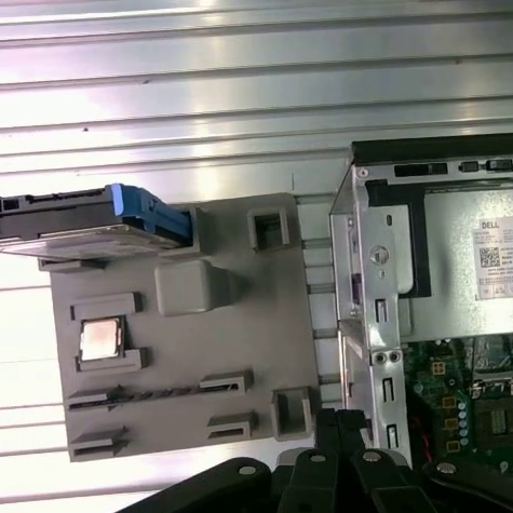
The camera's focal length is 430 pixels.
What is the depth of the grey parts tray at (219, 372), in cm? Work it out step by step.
Physical span ≈ 21.6 cm
Edge pixels: (58, 344), (309, 313)
Span in pixels = sqrt((309 - 58)^2 + (344 - 313)^2) = 253 px
Depth = focal length * physical span / span in pixels = 430 * 21.6 / 253 = 36.7 cm
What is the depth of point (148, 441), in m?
0.36
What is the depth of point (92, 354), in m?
0.35
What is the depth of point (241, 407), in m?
0.36
